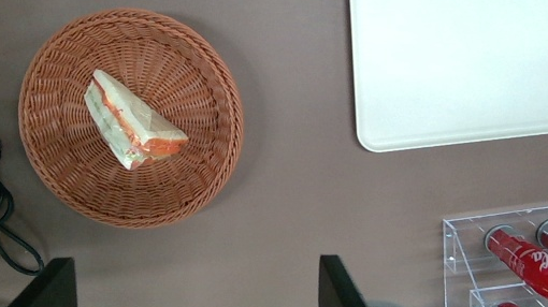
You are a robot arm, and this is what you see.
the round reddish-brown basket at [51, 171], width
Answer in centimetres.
Best guess: 29.0 centimetres.
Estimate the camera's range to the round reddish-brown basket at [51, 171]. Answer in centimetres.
It's about 56.0 centimetres away.
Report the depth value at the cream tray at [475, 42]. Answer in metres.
Somewhere near 0.580 metres.
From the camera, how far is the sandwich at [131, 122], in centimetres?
Roughly 48.5 centimetres from the viewpoint.
